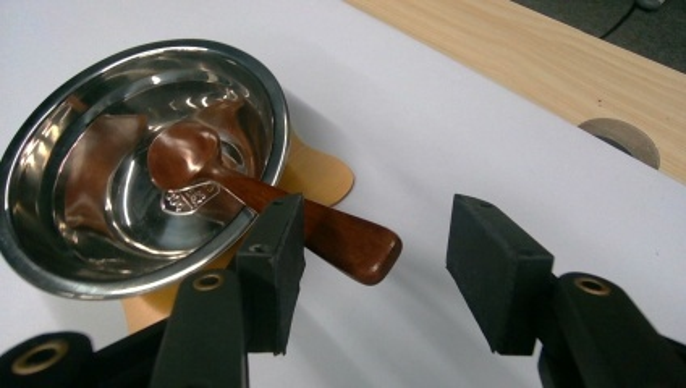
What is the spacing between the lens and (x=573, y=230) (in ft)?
0.584

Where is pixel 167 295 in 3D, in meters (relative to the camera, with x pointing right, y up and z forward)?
(-0.089, -0.051, 0.178)

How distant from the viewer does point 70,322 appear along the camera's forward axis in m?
0.180

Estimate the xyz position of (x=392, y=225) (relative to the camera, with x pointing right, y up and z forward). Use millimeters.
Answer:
(26, -17, 188)

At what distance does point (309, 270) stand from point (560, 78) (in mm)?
220

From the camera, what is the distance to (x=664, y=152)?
0.706ft

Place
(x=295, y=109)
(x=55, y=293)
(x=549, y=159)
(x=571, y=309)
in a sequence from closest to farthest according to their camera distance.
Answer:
(x=571, y=309) → (x=55, y=293) → (x=549, y=159) → (x=295, y=109)

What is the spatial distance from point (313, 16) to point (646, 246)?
0.828 ft

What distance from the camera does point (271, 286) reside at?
2.75 inches

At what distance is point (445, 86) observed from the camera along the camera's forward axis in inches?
8.87

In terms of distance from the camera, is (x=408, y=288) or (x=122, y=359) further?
(x=408, y=288)

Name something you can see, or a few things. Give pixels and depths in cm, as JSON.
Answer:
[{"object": "steel bowl", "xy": [141, 165], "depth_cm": 20.5}, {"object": "brown wooden spoon", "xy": [348, 243], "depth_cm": 9.7}]

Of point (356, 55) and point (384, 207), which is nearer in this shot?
point (384, 207)

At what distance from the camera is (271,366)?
163 millimetres

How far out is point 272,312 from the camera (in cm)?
7.1

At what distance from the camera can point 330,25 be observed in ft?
0.850

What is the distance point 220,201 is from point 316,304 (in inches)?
3.02

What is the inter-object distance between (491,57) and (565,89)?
5.6cm
